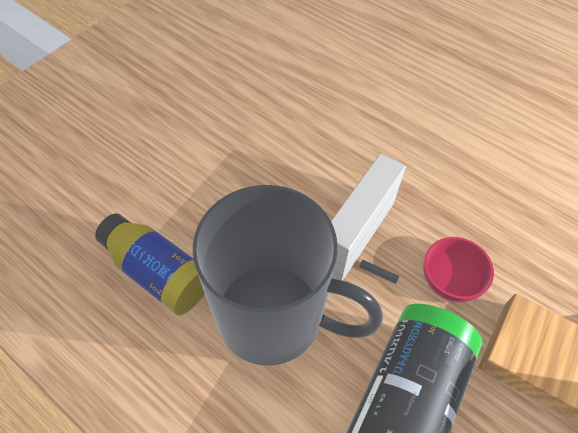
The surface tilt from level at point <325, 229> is 88 deg.
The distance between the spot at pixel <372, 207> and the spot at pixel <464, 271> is 10.7 cm.
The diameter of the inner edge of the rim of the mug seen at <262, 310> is 8.8 cm.
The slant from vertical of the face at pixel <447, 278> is 90 deg.
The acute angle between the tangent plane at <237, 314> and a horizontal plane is 89 deg.
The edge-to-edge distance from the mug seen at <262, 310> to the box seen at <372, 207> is 1.3 cm.
